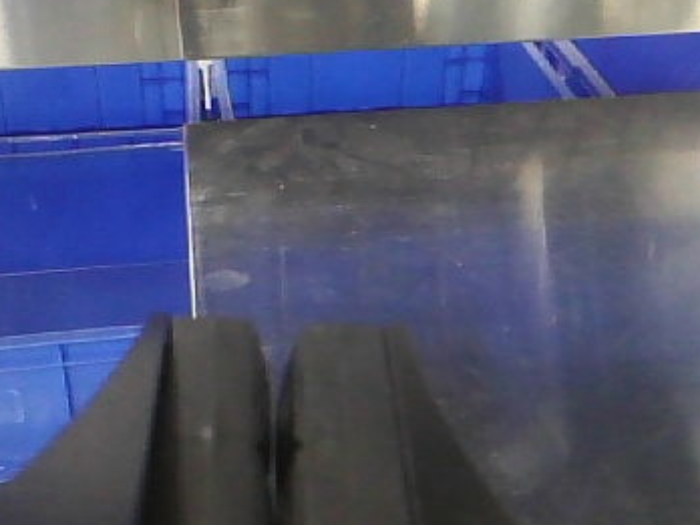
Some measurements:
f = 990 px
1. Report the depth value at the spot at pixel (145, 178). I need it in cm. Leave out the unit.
113.1
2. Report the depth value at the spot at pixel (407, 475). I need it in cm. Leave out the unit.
8.9
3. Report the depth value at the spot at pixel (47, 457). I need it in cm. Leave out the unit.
8.6
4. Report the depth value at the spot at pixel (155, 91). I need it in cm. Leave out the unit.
142.0
